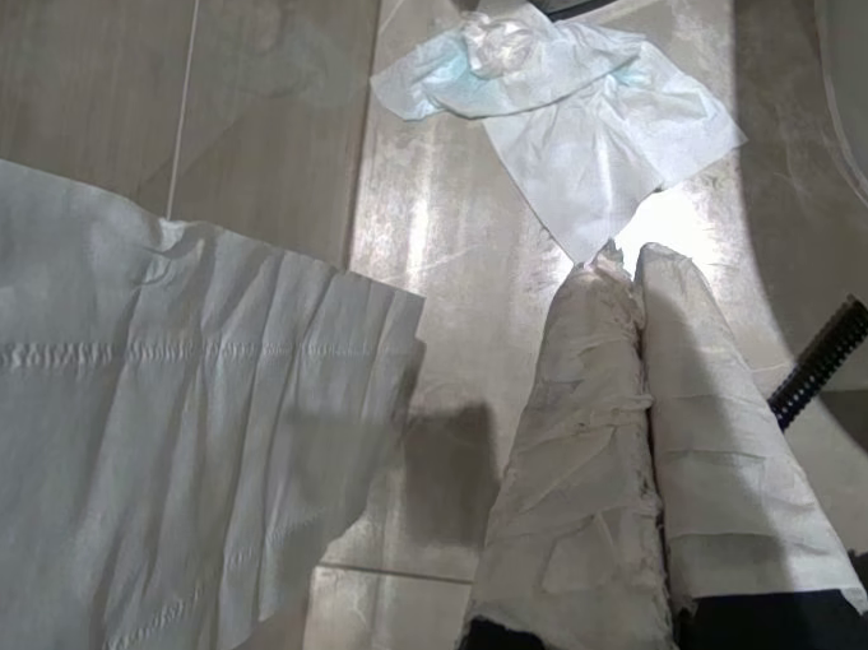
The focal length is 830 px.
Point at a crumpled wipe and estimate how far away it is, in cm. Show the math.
Pixel: (561, 108)
Edge pixels: (455, 26), (661, 189)
Apparent span = √((661 - 455)² + (189 - 26)²) = 263 px
Real span ≈ 19.8 cm
Distance = focal length × real span / apparent span = 830 × 19.8 / 263 = 62.5 cm
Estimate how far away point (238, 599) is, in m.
0.206
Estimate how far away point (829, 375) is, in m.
0.623
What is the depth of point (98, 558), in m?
0.135
